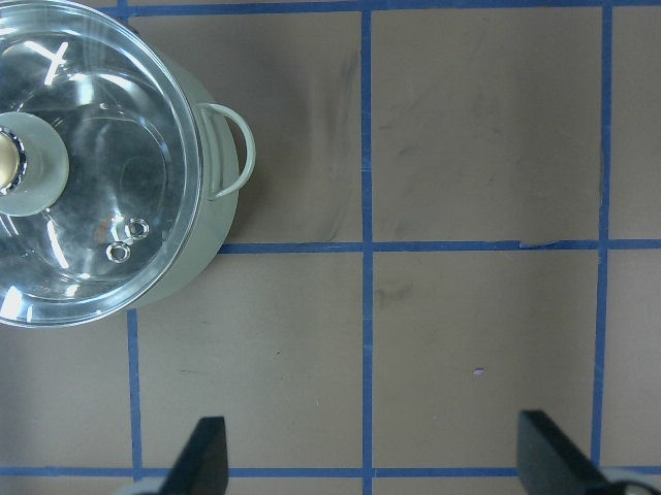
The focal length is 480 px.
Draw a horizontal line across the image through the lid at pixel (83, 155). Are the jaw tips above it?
No.

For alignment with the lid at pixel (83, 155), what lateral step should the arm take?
Left by 226 millimetres.

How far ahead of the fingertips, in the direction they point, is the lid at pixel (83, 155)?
258 millimetres.

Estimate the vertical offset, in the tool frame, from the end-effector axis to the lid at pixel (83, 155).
Up by 114 millimetres.

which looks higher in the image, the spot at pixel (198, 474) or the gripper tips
The gripper tips.

